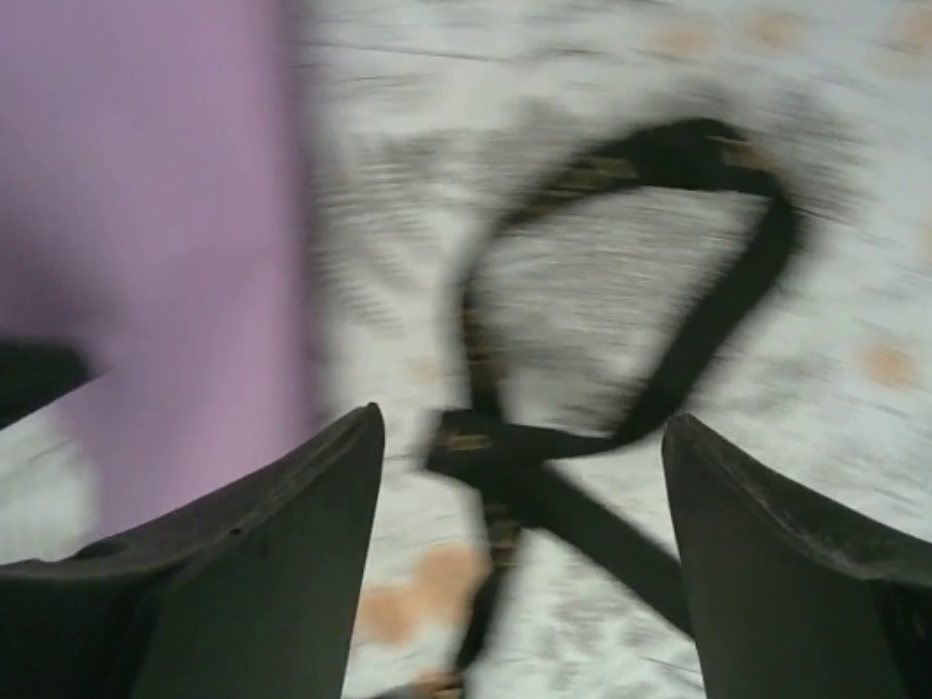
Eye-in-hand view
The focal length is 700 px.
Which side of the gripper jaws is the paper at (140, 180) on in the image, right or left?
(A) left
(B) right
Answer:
A
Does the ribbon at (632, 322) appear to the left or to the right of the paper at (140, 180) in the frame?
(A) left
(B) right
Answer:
B
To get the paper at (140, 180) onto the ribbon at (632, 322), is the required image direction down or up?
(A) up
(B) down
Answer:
B
